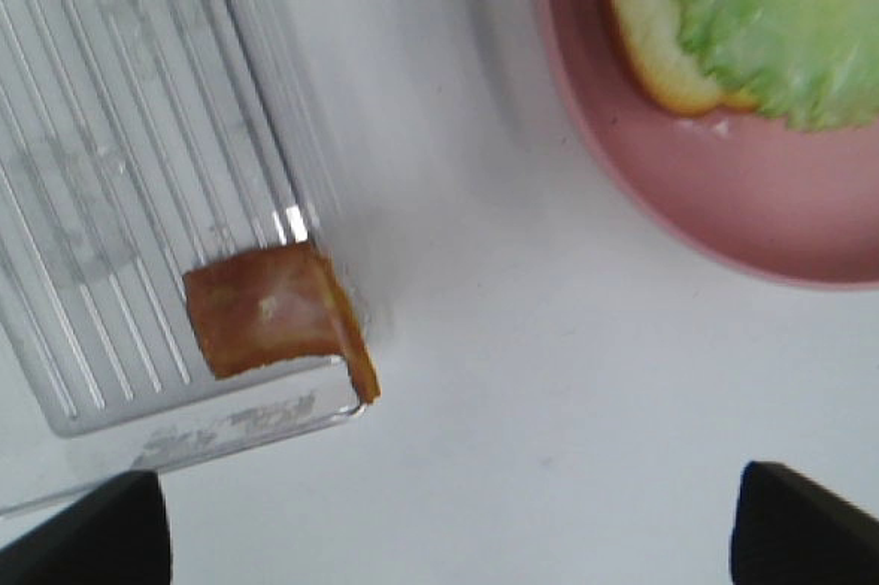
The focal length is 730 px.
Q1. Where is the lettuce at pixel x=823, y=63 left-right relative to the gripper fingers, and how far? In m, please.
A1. 0.120 metres right

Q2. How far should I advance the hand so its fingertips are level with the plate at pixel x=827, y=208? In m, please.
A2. About 0.160 metres

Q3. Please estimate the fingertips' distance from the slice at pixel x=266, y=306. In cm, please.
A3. About 16.5 centimetres

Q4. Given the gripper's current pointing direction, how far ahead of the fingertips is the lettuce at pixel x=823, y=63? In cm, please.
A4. About 14.6 centimetres

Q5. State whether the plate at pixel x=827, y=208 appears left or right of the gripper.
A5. Right

